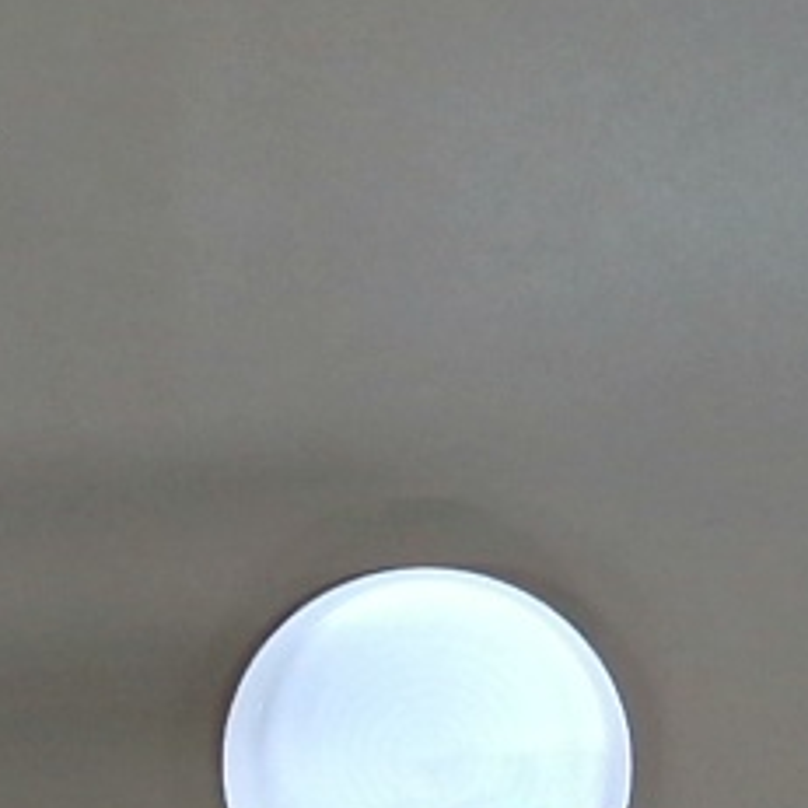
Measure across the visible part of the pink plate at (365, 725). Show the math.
True span ~ 18.6 cm
Edge pixels: (222, 766), (631, 766)
Apparent span = 631 - 222 = 409 px
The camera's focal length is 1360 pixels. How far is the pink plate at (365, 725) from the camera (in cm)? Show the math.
Depth = focal length * true span / apparent span = 1360 * 18.6 / 409 = 61.8 cm
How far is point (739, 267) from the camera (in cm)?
59.7
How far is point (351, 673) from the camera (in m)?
0.617
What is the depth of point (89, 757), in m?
0.628
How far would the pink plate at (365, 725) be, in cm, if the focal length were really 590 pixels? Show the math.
Depth = focal length * true span / apparent span = 590 * 18.6 / 409 = 26.8 cm
